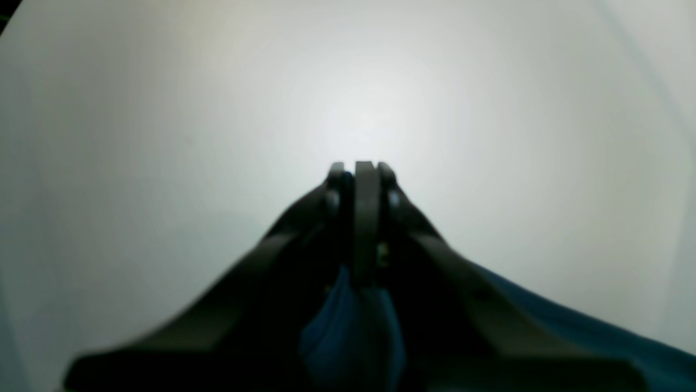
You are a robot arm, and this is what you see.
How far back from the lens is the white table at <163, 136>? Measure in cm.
17.1
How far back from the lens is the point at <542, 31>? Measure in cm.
21.2
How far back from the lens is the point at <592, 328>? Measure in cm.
18.4
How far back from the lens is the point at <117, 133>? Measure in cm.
16.9
